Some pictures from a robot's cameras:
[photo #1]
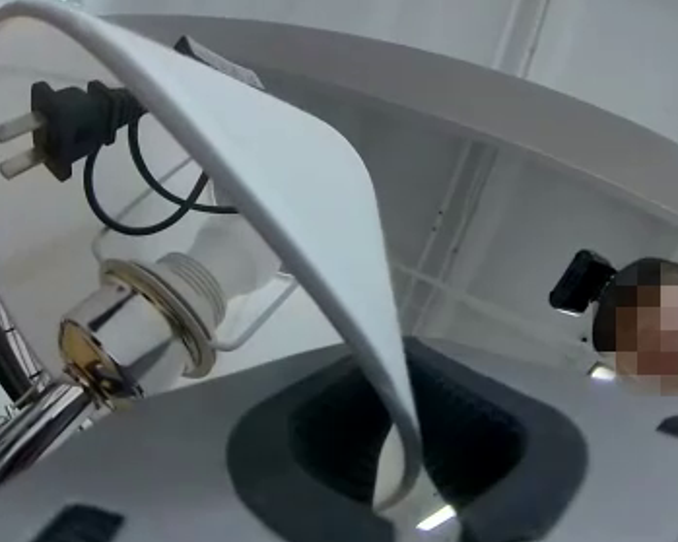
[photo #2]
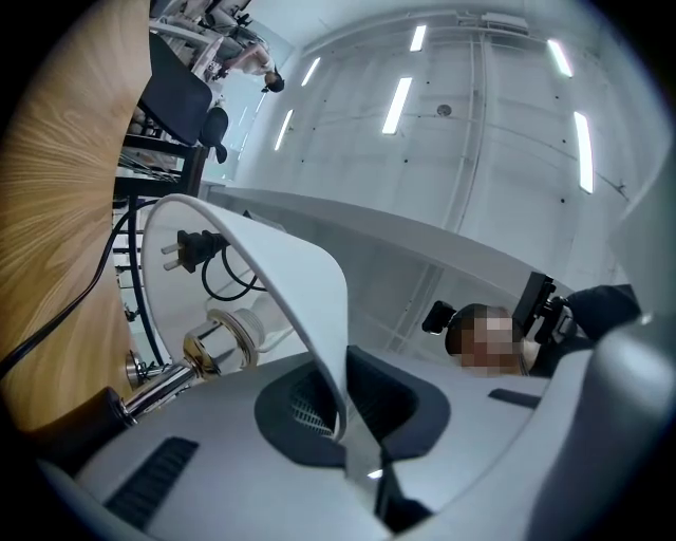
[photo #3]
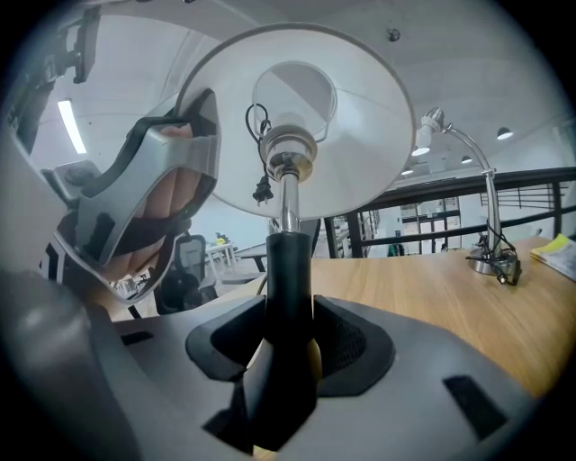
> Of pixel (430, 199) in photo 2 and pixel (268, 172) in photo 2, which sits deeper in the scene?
pixel (268, 172) in photo 2
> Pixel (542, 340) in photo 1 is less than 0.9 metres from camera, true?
nope
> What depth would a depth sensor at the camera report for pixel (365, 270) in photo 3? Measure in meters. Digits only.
0.42
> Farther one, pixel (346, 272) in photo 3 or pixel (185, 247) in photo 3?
pixel (185, 247) in photo 3
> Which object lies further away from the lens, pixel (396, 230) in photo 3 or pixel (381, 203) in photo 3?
pixel (396, 230) in photo 3
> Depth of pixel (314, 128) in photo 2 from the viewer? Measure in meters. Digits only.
3.66
